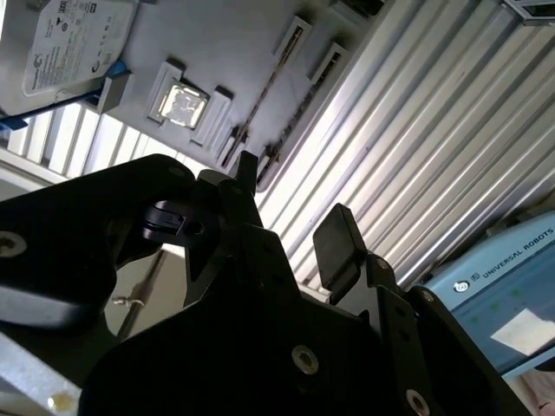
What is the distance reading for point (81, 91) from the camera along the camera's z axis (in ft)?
0.833

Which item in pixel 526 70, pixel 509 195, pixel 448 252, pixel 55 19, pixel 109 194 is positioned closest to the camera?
pixel 109 194

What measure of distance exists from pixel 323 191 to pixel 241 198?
258 millimetres

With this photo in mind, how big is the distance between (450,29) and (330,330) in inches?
11.92

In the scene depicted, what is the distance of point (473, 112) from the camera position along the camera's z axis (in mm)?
320

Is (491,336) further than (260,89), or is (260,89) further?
(491,336)

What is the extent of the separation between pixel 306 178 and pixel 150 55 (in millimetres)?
183

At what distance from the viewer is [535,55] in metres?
0.295

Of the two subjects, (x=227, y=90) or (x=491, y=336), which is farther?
(x=491, y=336)

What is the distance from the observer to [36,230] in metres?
0.069

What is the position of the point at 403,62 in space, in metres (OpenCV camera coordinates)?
(0.112, -0.127, 0.299)

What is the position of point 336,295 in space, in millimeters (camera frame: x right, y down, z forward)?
(21, 31, 122)

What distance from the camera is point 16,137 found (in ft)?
1.095

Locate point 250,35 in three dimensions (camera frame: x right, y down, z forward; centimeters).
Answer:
(-2.2, -14.3, 28.4)

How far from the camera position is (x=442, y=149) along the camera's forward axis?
338mm

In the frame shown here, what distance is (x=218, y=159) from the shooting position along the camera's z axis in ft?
1.082

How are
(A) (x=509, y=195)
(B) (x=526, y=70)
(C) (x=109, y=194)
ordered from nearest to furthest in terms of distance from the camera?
1. (C) (x=109, y=194)
2. (B) (x=526, y=70)
3. (A) (x=509, y=195)

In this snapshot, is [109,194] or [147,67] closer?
[109,194]

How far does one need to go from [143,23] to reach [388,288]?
285 millimetres

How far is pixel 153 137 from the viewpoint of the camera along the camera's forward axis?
1.072 ft

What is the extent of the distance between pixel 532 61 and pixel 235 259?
34.5 cm

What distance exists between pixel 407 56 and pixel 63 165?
0.346m

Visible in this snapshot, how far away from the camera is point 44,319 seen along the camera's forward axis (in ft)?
0.200
